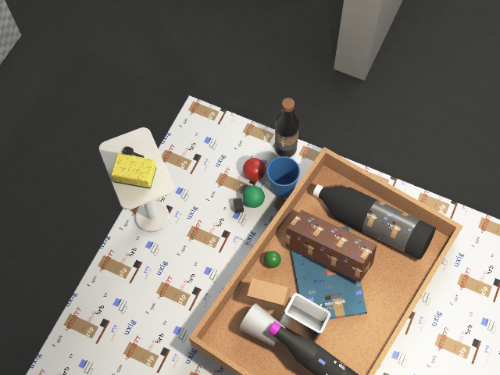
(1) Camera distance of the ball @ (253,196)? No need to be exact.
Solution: 1.9 m
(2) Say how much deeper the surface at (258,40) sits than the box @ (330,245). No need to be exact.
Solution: 1.5 m
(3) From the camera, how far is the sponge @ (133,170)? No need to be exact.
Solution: 1.7 m
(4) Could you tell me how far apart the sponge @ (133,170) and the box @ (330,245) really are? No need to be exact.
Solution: 0.5 m
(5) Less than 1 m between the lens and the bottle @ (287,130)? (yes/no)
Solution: no
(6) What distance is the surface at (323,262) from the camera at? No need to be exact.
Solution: 1.9 m
